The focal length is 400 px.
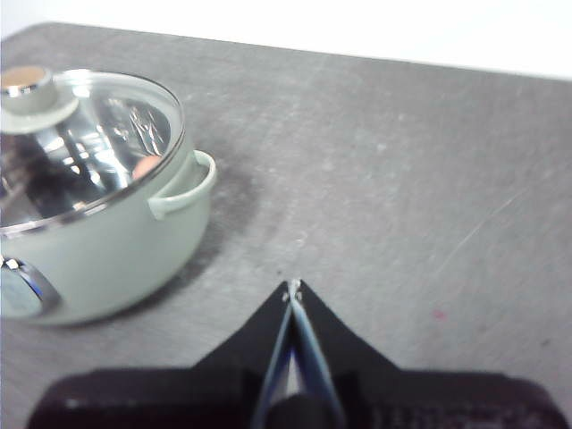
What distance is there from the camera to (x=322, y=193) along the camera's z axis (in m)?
0.498

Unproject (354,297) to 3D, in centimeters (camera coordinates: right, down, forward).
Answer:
(6.0, 8.2, 39.4)

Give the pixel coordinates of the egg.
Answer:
(147, 165)

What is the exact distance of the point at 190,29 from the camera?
837 millimetres

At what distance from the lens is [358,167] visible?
1.741ft

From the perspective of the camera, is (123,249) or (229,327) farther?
(229,327)

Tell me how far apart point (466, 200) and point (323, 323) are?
434mm

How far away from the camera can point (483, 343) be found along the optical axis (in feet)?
1.169

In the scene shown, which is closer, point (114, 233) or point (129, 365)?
point (114, 233)

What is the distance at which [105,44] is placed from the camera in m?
0.827

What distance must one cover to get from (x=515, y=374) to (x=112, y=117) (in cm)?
45.4

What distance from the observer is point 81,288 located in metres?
0.317

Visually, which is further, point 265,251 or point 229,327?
point 265,251

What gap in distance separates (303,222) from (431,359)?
0.196 meters

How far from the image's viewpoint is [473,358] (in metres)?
0.347

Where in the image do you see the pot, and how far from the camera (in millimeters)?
(107,233), 308 millimeters

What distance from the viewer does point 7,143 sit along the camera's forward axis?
38.2 centimetres

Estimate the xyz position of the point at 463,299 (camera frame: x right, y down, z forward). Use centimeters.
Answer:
(16.3, 8.3, 38.8)

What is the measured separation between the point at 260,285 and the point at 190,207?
0.106 metres
